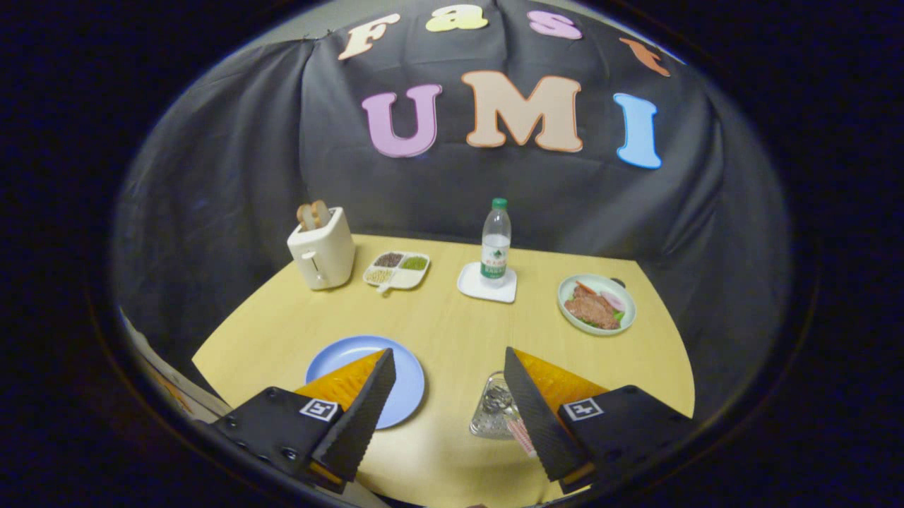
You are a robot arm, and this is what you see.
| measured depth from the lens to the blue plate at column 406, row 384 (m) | 0.314 |
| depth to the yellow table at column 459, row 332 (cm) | 42.7 |
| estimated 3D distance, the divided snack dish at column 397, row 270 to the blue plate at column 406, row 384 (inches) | 13.8 |
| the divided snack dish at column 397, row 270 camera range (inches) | 23.4 |
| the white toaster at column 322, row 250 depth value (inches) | 18.7 |
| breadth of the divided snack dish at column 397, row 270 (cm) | 18.0 |
